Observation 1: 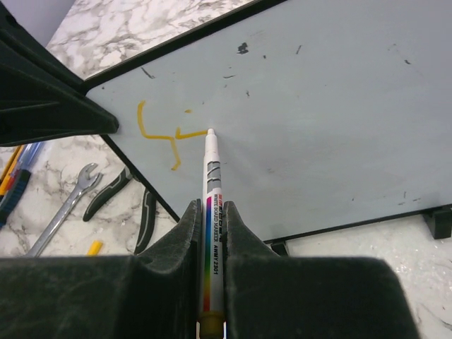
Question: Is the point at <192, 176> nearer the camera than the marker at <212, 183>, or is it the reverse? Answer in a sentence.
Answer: The nearer to the camera, of the point at <192, 176> and the marker at <212, 183>, is the marker at <212, 183>.

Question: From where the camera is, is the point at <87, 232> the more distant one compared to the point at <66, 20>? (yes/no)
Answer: No.

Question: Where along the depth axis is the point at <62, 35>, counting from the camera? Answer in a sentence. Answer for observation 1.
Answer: Along the camera's viewing axis, the point at <62, 35> is 67.0 cm out.

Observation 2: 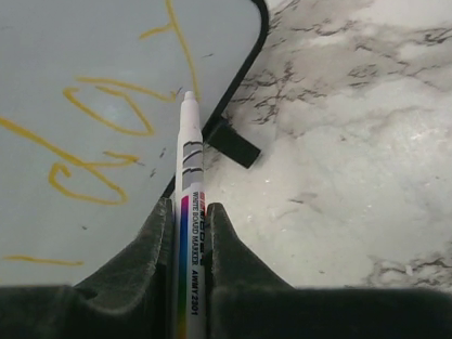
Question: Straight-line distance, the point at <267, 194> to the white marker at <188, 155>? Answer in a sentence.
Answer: Going straight from the point at <267, 194> to the white marker at <188, 155> covers 8.6 cm.

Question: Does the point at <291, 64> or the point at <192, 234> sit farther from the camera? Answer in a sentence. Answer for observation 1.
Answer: Measured from the camera, the farther of the point at <291, 64> and the point at <192, 234> is the point at <291, 64>.

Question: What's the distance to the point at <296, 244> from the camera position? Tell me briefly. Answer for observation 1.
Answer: The depth of the point at <296, 244> is 29.0 cm.

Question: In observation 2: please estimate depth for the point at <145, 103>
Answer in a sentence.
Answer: From where the picture was taken, the point at <145, 103> is about 19.1 cm away.

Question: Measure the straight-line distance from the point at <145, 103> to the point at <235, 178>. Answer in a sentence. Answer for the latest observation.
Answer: Measured point to point, the point at <145, 103> and the point at <235, 178> are 7.2 cm apart.

